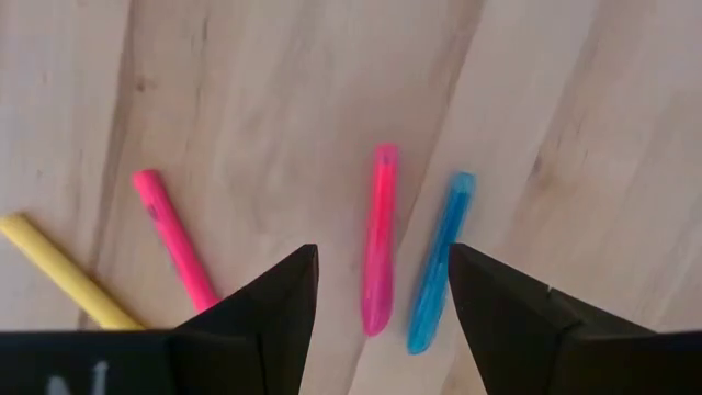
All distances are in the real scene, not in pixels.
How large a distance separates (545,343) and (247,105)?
137 millimetres

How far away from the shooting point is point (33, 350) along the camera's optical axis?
0.04 metres

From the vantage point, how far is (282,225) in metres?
0.16

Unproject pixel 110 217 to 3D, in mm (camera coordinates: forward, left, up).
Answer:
(160, 111, -8)

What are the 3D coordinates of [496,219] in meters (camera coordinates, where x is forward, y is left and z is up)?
(0.164, -0.066, -0.009)

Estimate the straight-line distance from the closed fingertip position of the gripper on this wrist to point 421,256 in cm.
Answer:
6.2

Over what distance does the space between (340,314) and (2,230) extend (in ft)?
0.51

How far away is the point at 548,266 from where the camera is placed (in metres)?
0.17

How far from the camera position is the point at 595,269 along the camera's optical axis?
170mm

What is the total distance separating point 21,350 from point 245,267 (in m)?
0.13

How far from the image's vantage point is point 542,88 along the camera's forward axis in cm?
15.2

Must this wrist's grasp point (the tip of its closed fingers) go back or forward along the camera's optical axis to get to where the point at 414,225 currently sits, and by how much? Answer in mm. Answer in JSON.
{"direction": "forward", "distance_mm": 54}

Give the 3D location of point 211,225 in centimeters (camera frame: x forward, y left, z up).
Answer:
(16.2, 6.5, -1.1)

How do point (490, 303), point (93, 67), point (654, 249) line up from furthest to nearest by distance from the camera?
point (654, 249), point (93, 67), point (490, 303)

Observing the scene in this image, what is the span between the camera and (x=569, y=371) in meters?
0.06

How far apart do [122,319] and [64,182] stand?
67 mm

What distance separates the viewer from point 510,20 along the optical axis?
0.481ft

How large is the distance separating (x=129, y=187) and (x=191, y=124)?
4.0 cm

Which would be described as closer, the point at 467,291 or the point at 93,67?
the point at 467,291

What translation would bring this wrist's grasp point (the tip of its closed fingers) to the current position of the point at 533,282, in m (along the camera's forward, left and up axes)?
(-0.032, -0.030, 0.001)

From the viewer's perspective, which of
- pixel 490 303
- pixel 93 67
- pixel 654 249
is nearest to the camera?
pixel 490 303

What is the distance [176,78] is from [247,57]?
0.03m

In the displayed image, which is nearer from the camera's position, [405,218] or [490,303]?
[490,303]

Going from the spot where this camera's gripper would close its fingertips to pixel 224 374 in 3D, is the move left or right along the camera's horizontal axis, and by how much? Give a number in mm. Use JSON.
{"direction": "left", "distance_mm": 27}

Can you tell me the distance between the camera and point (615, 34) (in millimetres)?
148

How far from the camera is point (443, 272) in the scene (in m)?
0.16

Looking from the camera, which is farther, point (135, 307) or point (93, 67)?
point (135, 307)
